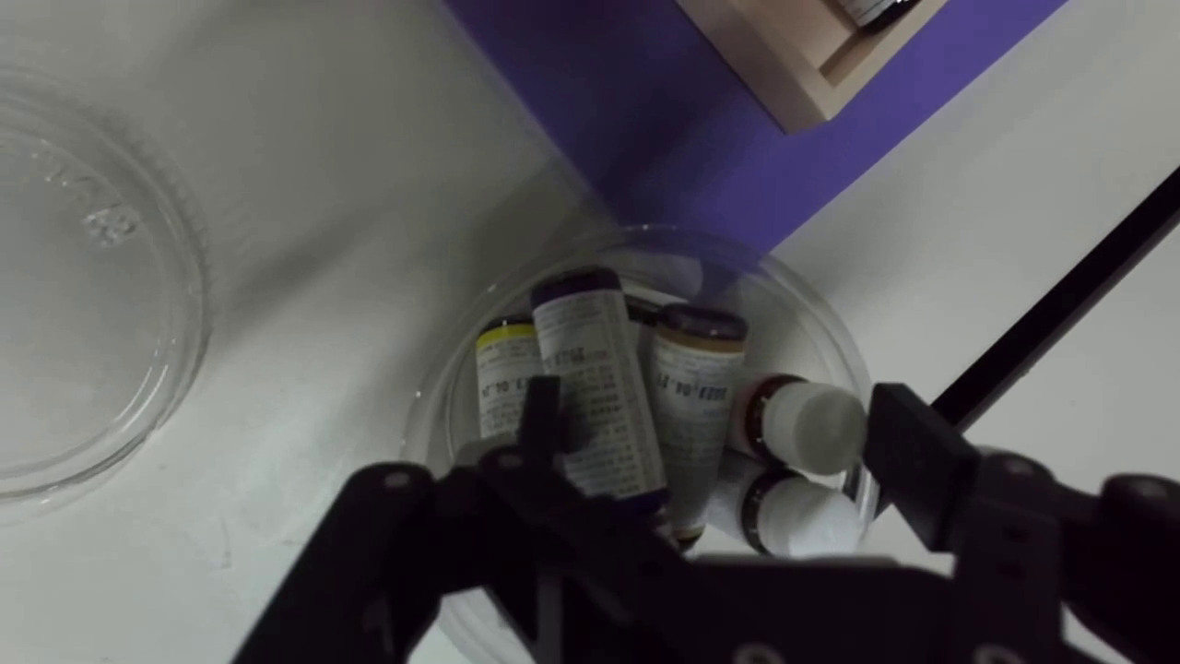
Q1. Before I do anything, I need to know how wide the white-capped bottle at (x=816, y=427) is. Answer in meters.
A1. About 0.021 meters across.

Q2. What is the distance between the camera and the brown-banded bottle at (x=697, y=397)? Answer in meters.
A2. It's roughly 0.168 meters from the lens.

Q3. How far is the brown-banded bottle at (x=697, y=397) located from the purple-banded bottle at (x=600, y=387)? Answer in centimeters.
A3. They're about 2.5 centimeters apart.

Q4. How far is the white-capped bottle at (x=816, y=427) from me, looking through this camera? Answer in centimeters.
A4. Somewhere near 16.3 centimeters.

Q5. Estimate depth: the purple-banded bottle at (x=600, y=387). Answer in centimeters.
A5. It's 16.2 centimeters away.

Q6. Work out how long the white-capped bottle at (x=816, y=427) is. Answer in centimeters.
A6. Probably 3.3 centimeters.

